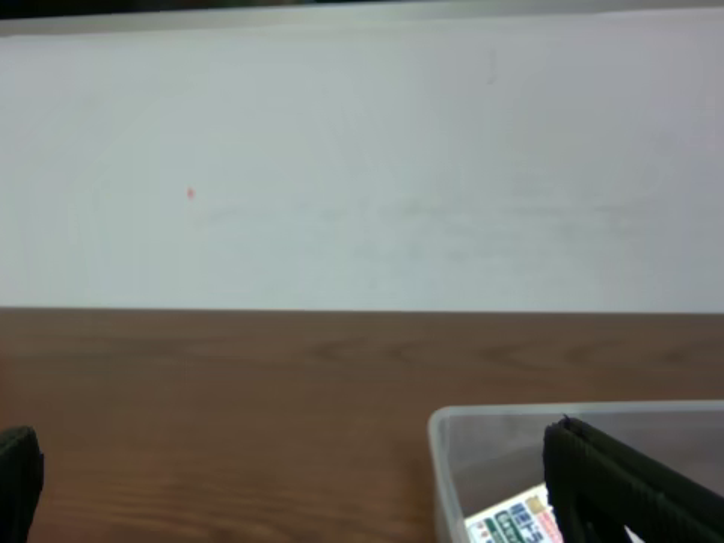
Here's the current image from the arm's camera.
the container at column 718, row 439 left/right of gripper ... right
